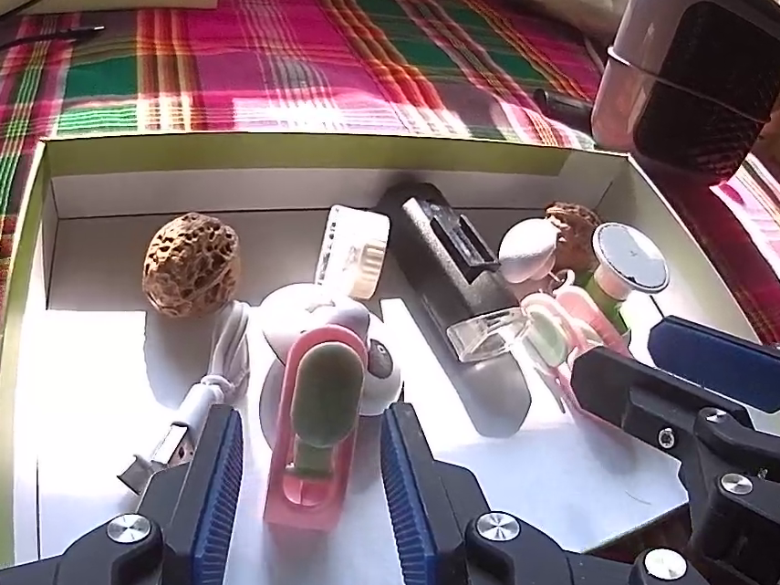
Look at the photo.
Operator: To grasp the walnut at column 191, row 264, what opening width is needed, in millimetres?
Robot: 28 millimetres
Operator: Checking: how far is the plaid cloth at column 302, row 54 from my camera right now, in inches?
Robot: 11.8 inches
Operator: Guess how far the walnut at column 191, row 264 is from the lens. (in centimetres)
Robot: 15.1 centimetres
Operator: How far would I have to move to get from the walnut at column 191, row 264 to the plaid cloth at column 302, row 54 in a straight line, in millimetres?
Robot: 195 millimetres
